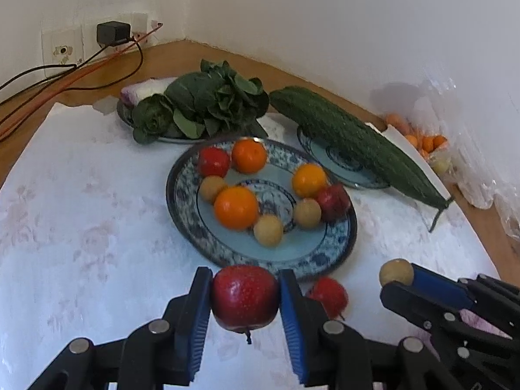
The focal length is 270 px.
With y measured upward from the image's bottom edge, is the y of the orange at (235,205) less than the y of the red apple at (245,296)?

no

Cropping in from just one edge, from which edge, bottom or top, would the red apple survive longer than the orange at (235,205)?

top

Would panning the wrist camera slightly left bring the blue patterned plate at (349,172) nearer the image centre?

no

Consider two claims. First: the red apple is farther from the lens than the orange at (235,205). Second: the orange at (235,205) is farther from the lens than the red apple. Which one is correct, the first claim or the second claim?

the second claim

